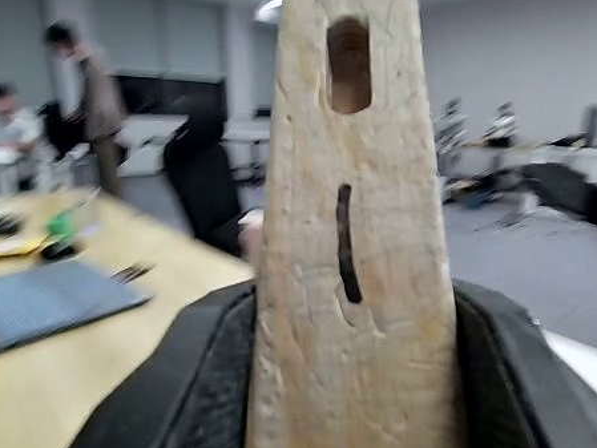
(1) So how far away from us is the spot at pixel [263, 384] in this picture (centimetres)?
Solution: 7.4
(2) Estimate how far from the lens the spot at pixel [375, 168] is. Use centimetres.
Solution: 8.6
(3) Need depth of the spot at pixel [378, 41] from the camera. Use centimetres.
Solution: 9.6
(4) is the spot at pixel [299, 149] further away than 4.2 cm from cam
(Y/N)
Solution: Y
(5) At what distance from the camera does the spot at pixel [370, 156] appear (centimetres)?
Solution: 8.7
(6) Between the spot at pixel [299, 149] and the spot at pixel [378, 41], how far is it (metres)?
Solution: 0.032
